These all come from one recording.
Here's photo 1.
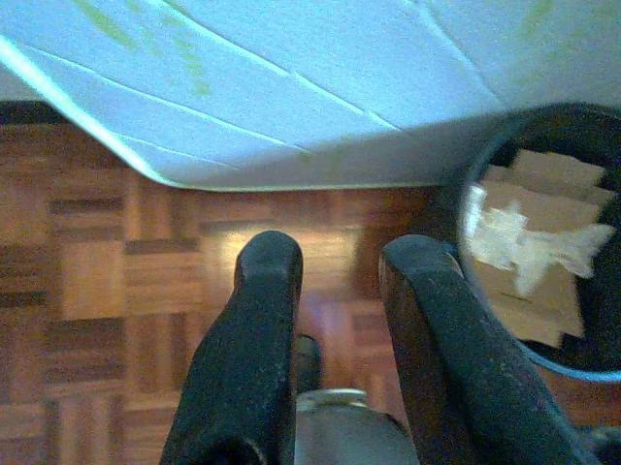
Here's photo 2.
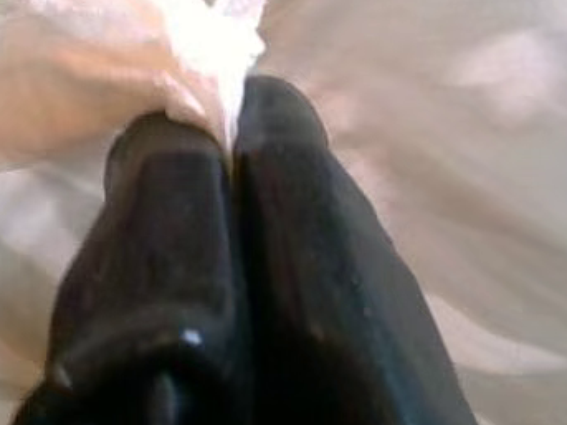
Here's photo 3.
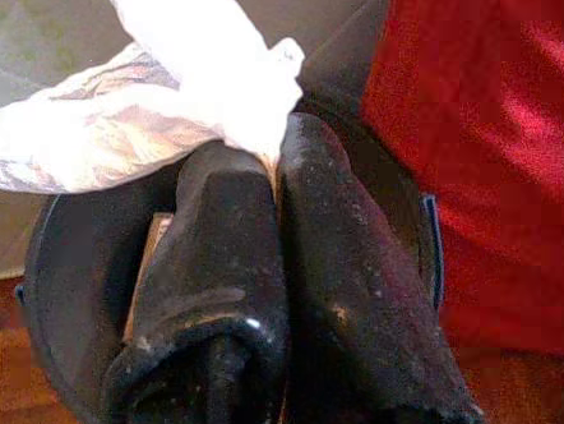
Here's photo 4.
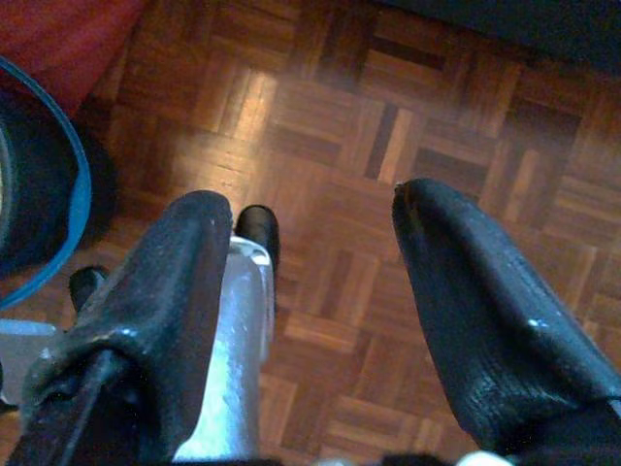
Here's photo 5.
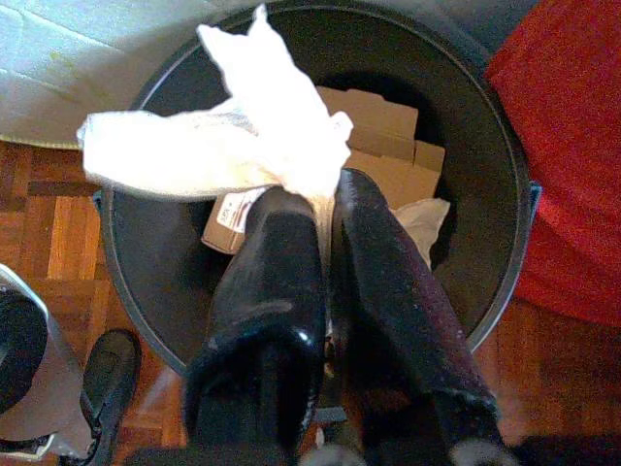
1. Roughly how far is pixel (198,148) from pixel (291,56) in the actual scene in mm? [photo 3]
26 mm
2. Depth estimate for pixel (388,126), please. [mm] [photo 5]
341 mm
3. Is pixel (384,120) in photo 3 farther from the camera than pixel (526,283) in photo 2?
yes
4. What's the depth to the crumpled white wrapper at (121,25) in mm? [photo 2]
89 mm
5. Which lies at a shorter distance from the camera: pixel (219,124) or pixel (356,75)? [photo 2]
pixel (219,124)
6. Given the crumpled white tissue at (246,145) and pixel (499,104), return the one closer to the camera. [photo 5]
the crumpled white tissue at (246,145)
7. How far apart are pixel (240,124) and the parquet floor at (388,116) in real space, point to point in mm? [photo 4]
246 mm
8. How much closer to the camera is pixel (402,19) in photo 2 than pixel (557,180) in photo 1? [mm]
353 mm
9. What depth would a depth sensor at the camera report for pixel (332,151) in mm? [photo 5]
83 mm
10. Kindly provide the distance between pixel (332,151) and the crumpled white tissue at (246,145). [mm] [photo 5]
18 mm
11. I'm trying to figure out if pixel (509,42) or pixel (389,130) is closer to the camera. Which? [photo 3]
pixel (509,42)
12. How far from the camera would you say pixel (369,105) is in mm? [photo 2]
152 mm
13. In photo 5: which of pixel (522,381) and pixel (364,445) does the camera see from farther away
pixel (522,381)
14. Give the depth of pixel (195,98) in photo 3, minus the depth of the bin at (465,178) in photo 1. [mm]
-372 mm
